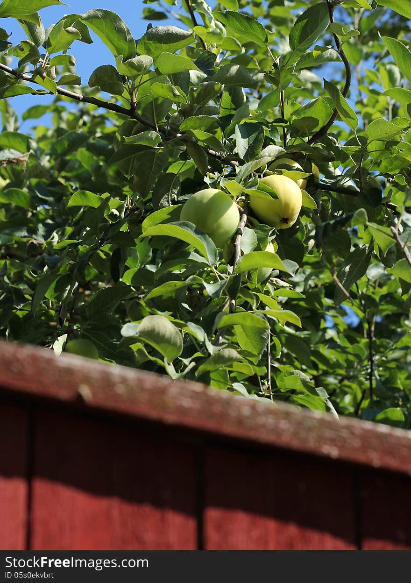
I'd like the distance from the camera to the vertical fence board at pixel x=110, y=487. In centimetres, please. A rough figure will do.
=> Somewhere near 88cm.
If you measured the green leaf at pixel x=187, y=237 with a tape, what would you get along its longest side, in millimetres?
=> It's about 81mm long.
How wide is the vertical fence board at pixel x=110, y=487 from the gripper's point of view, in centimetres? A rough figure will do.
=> Roughly 14cm.
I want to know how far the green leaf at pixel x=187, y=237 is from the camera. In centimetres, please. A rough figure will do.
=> About 122cm.
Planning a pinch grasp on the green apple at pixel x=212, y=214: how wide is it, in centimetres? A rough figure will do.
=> Best guess: 7cm.
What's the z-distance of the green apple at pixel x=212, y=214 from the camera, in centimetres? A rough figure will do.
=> It's 132cm away.
